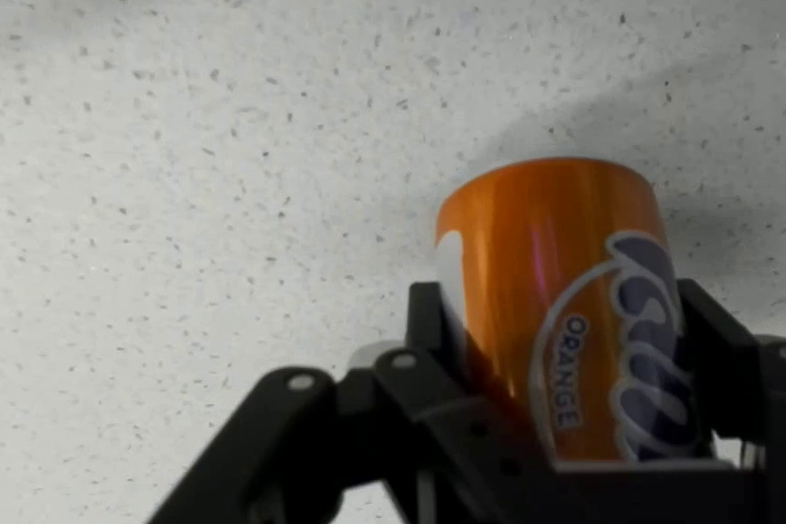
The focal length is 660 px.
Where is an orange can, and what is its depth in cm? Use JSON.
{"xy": [562, 298], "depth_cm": 13.5}
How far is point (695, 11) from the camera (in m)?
0.176
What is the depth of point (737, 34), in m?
0.180
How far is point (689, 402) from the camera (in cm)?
13.3
